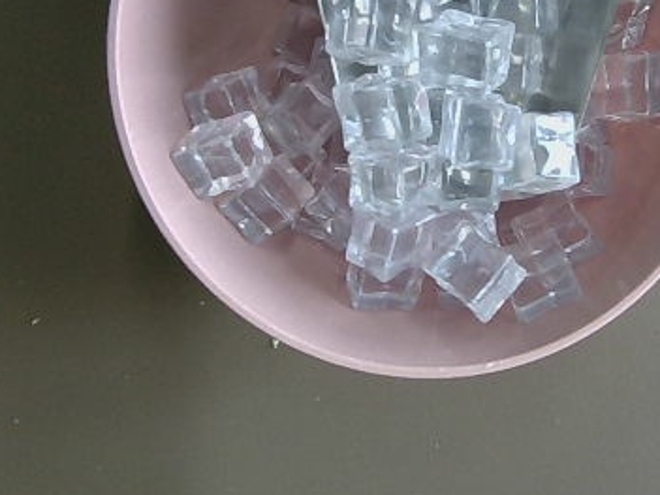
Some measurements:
From the viewpoint of this shot, is the point at 632,198 under 23 centimeters away?
[A] No
[B] Yes
Answer:
A
I need to know: is the point at 25,345 nearer the camera than the point at 121,102 is?
[A] No
[B] Yes
Answer:
A
Compute the depth of the point at 29,332 in camera coordinates.
[A] 19 centimeters
[B] 37 centimeters
Answer:
B
How far off is the point at 6,181 from whoever took this picture?
[A] 36 centimeters
[B] 67 centimeters
Answer:
A
Give me the range from the camera to the point at 565,264.
[A] 13 centimeters
[B] 6 centimeters
[C] 28 centimeters
[D] 3 centimeters
Answer:
C
